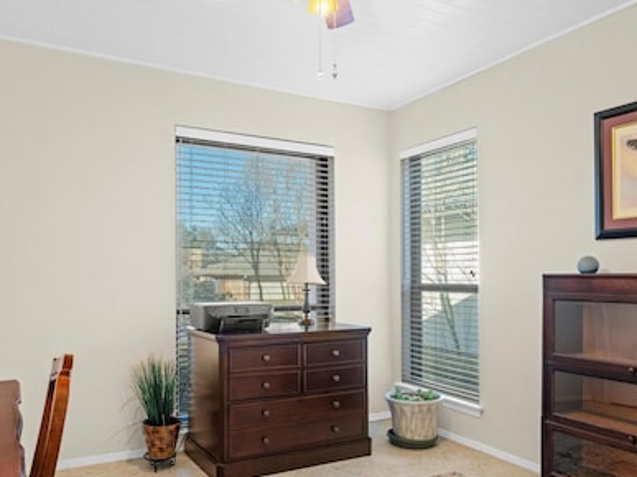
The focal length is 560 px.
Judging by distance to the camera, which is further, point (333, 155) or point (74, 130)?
point (333, 155)

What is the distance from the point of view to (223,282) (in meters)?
3.98

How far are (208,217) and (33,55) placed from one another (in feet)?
4.78

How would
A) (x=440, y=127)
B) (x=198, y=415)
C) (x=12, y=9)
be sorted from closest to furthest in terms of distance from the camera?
(x=12, y=9) → (x=198, y=415) → (x=440, y=127)

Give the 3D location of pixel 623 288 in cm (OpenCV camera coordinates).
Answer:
(139, 23, 259)

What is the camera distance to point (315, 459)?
3413 millimetres

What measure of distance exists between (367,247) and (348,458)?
1.72 metres

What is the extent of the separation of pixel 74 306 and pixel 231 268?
3.58 feet

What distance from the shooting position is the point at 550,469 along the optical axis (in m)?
2.84

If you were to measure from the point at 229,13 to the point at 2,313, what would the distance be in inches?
84.9

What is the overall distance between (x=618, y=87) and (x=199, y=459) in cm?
318

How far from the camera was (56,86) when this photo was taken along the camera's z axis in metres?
3.46

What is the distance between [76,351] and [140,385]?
451mm

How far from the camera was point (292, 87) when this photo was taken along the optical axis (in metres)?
4.21

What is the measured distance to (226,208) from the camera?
13.2ft

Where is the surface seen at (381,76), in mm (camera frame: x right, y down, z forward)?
(433, -1122, 3987)

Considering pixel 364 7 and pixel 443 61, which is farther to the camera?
pixel 443 61

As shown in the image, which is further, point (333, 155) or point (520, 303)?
point (333, 155)

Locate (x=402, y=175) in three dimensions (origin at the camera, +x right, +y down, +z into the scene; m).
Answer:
(0.68, -0.51, 4.63)

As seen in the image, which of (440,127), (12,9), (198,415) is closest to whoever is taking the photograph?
(12,9)

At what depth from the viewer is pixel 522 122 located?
357cm

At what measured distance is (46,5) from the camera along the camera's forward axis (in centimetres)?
295

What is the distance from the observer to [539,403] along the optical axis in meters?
3.37
